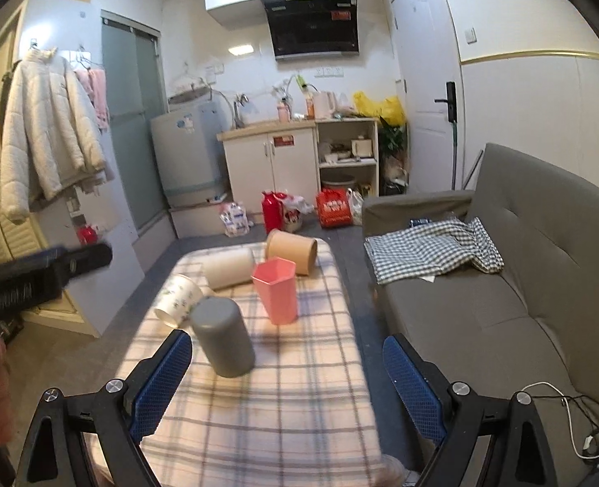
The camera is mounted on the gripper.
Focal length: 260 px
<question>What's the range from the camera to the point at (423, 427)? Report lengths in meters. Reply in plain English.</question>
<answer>Judging by eye, the point at (423, 427) is 0.063 meters from the camera.</answer>
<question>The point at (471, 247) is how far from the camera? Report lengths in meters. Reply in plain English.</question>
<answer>In this image, the depth of the point at (471, 247) is roughly 0.814 meters.</answer>
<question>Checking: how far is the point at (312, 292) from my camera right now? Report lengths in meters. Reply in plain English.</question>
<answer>The depth of the point at (312, 292) is 0.475 meters.</answer>
